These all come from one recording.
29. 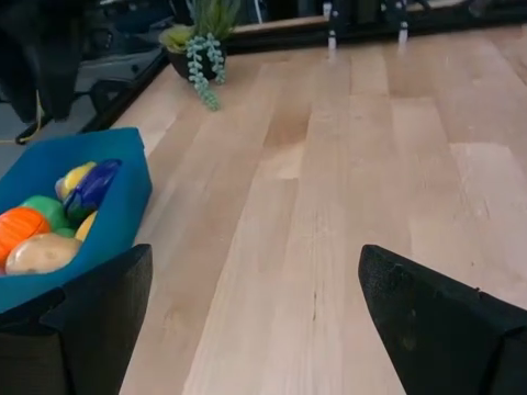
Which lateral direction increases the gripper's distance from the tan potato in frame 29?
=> right
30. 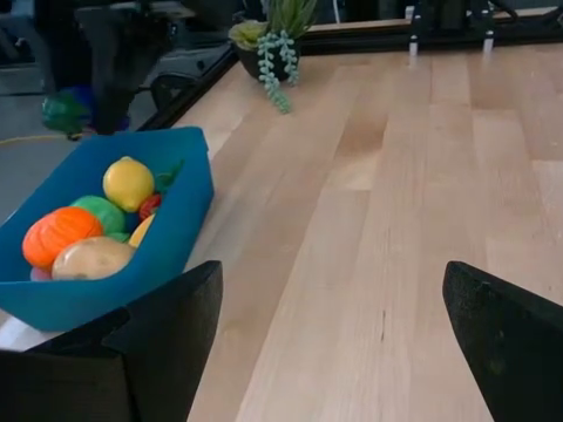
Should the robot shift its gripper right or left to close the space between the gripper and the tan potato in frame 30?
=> left
